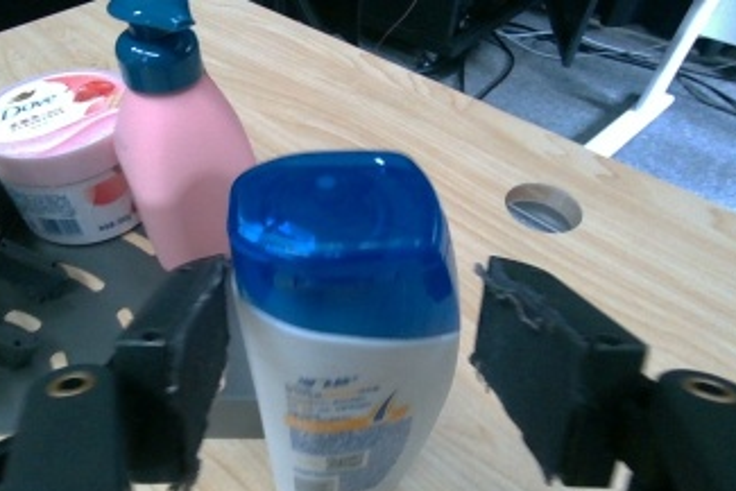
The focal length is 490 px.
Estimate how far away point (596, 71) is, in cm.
164.0
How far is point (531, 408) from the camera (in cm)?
8.4
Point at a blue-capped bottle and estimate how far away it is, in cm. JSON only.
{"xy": [343, 277], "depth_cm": 9.1}
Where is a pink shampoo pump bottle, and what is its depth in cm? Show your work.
Pixel: (184, 150)
Opposite edges: (116, 147), (229, 106)
Size in pixels = sqrt((229 - 116)^2 + (147 - 106)^2) = 120 px
True size: about 5.9 cm
Depth = focal length * true size / size in pixels = 490 * 5.9 / 120 = 24.1 cm
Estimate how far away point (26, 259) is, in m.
0.27
